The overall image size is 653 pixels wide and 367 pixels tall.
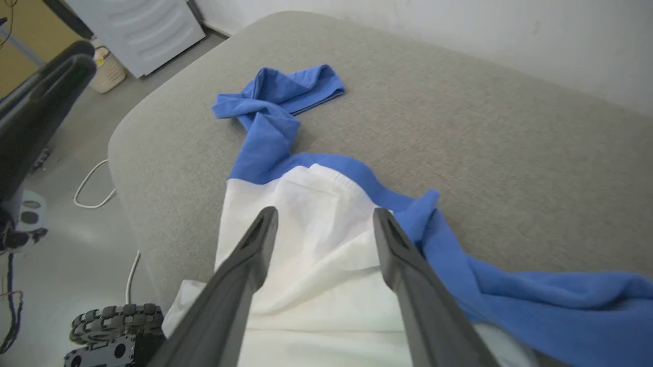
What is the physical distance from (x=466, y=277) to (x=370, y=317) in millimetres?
65

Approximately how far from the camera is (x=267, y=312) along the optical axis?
0.604 ft

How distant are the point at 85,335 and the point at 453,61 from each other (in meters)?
0.78

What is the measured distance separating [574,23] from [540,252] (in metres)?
0.34

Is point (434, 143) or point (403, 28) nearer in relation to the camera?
point (434, 143)

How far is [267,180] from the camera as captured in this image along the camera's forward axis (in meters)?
0.25

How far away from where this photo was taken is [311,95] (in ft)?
1.08

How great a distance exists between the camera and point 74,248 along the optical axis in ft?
3.51

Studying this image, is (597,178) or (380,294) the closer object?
(380,294)

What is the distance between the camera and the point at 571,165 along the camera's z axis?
0.21 metres

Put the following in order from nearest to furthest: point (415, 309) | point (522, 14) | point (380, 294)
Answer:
point (415, 309)
point (380, 294)
point (522, 14)

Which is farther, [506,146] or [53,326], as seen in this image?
[53,326]

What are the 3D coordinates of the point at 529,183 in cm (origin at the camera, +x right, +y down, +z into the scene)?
(17.7, 0.1, 21.2)

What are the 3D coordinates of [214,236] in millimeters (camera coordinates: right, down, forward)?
(-115, 58, 266)

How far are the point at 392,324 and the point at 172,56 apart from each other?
1.84 meters

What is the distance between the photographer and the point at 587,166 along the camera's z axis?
211mm

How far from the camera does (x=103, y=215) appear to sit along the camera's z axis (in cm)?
113.1

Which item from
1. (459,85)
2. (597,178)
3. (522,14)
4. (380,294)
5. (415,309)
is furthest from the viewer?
(522,14)

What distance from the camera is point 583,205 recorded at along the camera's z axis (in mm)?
193

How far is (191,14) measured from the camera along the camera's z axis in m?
1.42

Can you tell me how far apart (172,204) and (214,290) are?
294 mm

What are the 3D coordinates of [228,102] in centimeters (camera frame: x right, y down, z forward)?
(-11.2, -9.4, 29.8)

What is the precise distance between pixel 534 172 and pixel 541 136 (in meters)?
0.05
